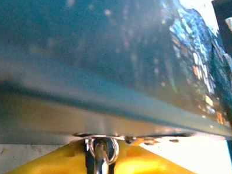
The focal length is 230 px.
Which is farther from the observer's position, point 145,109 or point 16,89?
point 145,109

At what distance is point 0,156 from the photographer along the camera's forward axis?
8.6cm

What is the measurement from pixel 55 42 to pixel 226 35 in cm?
66.3

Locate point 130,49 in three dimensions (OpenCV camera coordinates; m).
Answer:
(0.003, -0.009, 0.056)

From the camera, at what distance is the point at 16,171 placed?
0.067 metres

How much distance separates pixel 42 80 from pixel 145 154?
0.055m

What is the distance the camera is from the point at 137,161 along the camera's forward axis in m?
0.076

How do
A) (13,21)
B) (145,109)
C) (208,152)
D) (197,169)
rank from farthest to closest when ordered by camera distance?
1. (208,152)
2. (197,169)
3. (145,109)
4. (13,21)

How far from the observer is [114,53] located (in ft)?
0.167

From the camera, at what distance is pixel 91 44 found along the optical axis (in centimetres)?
4.6

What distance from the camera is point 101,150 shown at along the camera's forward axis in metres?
0.071

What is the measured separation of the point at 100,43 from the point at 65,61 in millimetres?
11

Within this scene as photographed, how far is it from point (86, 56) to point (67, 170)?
0.042 meters

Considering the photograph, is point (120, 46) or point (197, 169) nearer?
point (120, 46)

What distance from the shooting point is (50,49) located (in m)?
0.037

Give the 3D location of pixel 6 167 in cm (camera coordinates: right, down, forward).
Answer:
(-4.3, 3.2, 8.7)

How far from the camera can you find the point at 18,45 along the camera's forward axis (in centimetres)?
3.3
